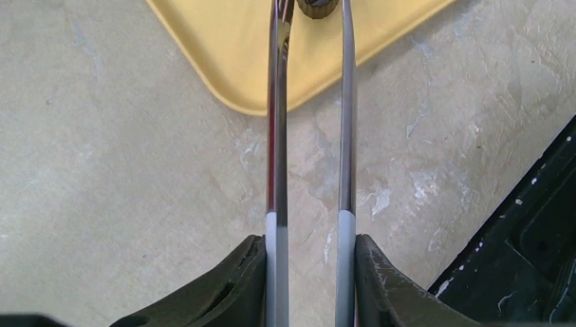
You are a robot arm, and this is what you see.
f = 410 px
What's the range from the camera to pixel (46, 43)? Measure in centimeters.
Approximately 22.9 centimeters

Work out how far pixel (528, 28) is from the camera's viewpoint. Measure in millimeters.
Approximately 224 millimeters

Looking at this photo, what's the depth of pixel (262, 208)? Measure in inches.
Approximately 9.0 inches

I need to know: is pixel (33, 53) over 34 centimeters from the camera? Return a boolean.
False

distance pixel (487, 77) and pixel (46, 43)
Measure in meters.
Approximately 0.241 meters

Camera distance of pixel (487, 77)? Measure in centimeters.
Approximately 22.5 centimeters

